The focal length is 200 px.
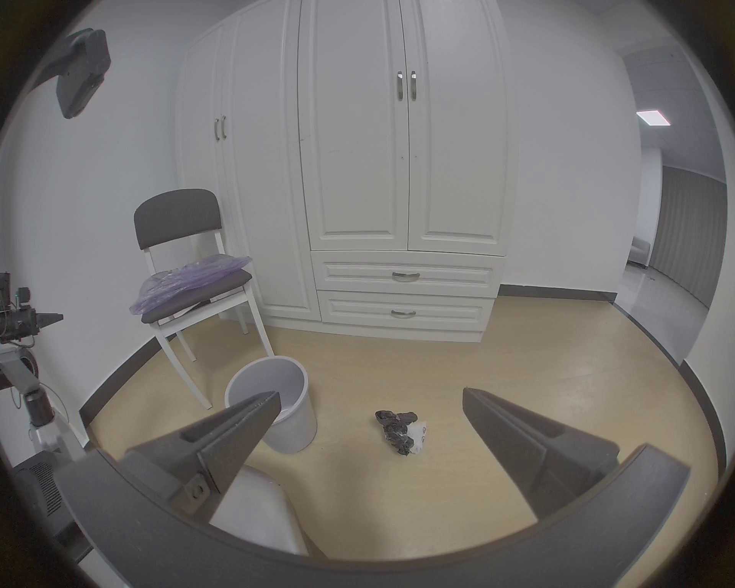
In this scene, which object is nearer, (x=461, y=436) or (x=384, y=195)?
(x=461, y=436)

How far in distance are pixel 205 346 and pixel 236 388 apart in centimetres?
71.2

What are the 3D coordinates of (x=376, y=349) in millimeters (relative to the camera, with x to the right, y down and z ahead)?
(41, 252, 910)

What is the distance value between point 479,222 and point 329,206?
1.846 ft

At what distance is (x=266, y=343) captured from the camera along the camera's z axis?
74.7cm

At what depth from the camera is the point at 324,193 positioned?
2.261 feet

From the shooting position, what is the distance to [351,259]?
795 mm

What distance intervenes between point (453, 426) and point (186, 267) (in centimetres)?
113.6

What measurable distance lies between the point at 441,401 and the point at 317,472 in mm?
474

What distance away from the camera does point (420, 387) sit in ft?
2.310

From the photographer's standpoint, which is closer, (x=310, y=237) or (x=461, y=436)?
(x=461, y=436)

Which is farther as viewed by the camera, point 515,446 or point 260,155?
point 260,155

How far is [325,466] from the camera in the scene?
457mm

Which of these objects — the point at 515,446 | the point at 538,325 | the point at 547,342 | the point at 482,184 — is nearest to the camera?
the point at 515,446

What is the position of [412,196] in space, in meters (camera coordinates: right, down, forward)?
(0.158, -0.348, 0.648)

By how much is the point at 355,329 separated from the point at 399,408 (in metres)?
0.447

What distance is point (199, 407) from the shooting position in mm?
581

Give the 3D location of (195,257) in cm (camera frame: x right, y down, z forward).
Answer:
(-102.1, -22.7, 93.5)

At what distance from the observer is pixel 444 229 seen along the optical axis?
683 mm

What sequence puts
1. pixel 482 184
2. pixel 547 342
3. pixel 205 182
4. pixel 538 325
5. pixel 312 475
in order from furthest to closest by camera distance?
pixel 538 325 > pixel 547 342 > pixel 205 182 > pixel 482 184 > pixel 312 475

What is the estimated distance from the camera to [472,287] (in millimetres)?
760

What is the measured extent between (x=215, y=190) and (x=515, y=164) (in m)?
1.267

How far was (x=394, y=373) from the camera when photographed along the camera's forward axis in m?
0.775
